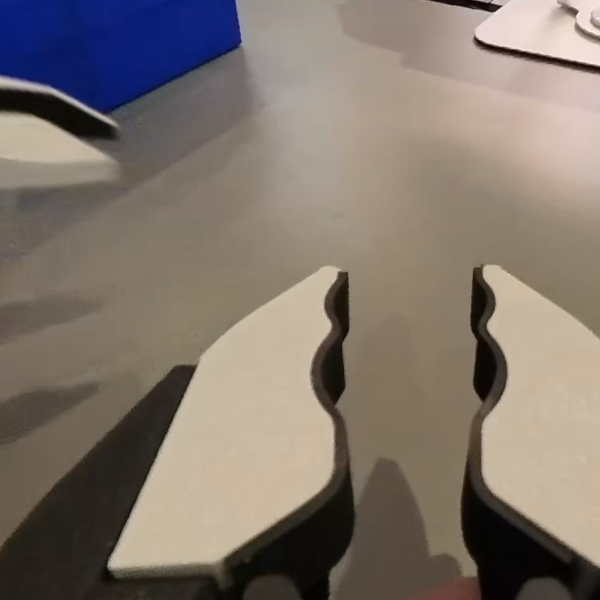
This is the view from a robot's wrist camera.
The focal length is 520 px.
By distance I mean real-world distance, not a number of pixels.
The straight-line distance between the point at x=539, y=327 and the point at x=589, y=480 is 0.036 meters.
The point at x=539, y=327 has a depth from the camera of 0.094 meters.
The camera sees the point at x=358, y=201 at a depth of 0.298 meters.
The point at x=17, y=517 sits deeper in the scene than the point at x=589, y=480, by 0.141 meters.
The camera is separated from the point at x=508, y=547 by 0.064 meters.
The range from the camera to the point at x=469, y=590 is 0.151 meters.
